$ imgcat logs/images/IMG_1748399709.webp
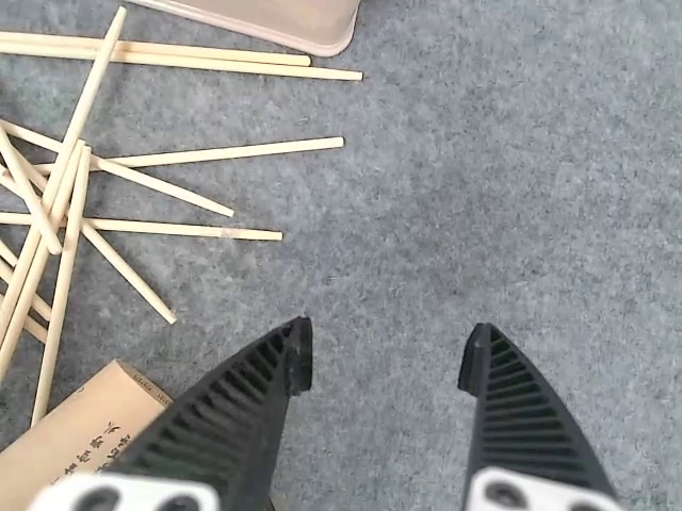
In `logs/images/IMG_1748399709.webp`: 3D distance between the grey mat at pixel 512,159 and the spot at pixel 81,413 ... 27.2 centimeters
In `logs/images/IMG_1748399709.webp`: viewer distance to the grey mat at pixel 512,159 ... 30.7 centimeters
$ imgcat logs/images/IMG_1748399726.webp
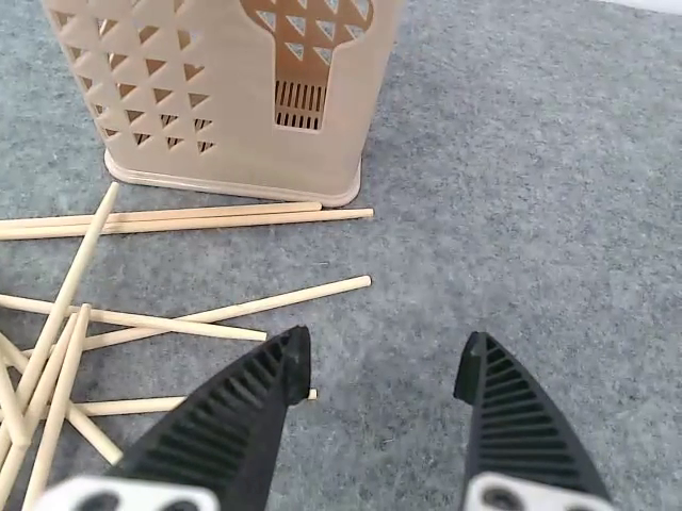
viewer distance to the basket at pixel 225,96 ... 21.4 centimeters
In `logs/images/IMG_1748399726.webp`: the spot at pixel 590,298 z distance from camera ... 27.2 centimeters
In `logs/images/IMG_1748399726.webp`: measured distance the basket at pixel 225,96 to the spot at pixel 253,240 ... 7.7 centimeters
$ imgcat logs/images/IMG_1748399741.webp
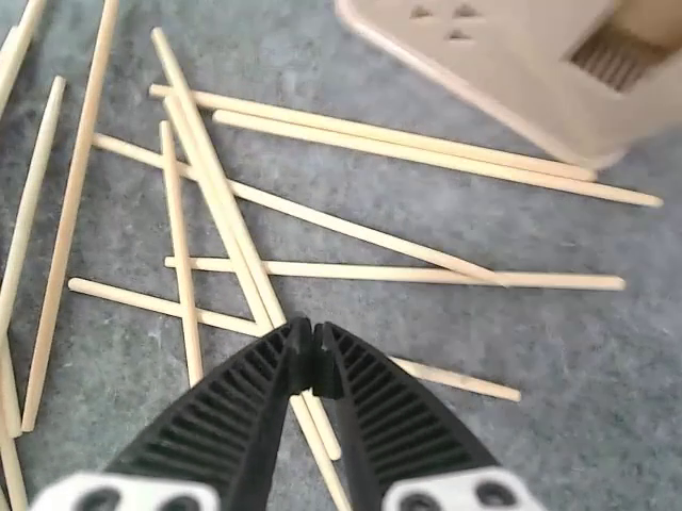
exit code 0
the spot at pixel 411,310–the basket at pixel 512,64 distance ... 10.3 centimeters
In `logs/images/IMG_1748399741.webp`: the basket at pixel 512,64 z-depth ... 17.3 centimeters
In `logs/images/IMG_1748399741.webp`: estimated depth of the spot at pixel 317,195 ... 20.9 centimeters
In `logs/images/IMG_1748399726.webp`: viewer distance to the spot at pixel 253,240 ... 25.9 centimeters
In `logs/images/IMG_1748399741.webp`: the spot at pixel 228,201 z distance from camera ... 20.3 centimeters
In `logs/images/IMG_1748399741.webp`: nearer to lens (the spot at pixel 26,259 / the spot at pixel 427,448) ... the spot at pixel 427,448
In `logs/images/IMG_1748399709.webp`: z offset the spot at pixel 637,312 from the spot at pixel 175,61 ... 5.9 centimeters
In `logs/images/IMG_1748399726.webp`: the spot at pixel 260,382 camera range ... 10.5 centimeters
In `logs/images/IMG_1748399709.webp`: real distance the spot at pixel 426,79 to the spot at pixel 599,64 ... 12.6 centimeters
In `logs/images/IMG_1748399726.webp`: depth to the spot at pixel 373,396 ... 22.6 centimeters
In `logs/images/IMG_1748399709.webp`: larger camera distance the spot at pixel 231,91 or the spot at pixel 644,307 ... the spot at pixel 644,307
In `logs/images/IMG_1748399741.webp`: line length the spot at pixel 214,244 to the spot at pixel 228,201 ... 2.0 centimeters
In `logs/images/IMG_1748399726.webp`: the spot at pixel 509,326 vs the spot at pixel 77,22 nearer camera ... the spot at pixel 77,22
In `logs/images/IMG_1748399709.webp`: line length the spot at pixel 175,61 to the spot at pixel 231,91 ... 3.2 centimeters
